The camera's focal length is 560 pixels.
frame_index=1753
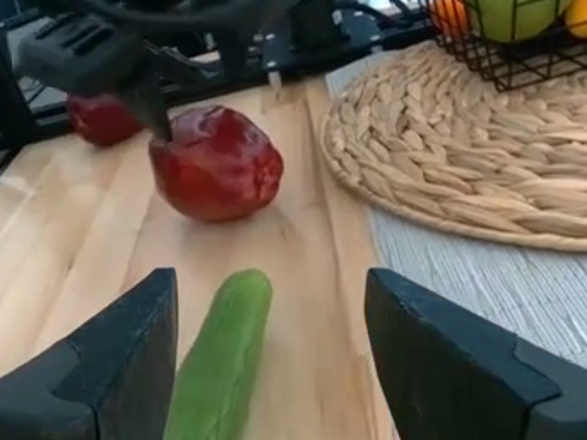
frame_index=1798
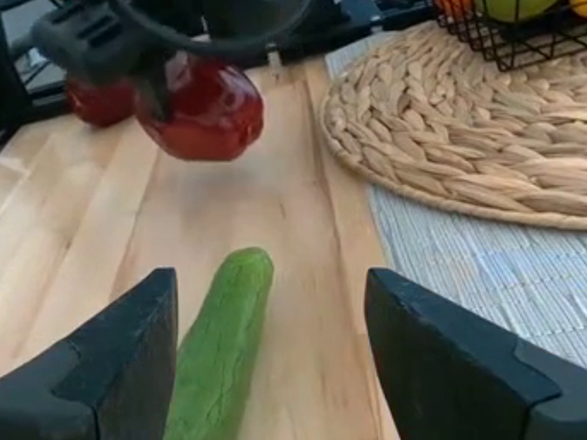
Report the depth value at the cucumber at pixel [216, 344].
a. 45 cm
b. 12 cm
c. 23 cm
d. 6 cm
c.
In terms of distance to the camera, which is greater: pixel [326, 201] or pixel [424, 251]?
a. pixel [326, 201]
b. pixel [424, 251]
a.
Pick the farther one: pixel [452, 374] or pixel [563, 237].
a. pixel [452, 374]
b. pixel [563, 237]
b.
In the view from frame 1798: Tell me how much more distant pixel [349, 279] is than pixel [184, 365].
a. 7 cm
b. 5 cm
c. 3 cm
a.
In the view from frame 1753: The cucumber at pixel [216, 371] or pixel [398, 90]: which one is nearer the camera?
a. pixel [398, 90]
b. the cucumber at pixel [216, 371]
b.
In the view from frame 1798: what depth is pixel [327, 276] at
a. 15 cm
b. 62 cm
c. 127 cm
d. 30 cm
d.
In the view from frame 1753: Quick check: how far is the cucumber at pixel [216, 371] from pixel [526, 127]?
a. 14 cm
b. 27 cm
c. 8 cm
b.
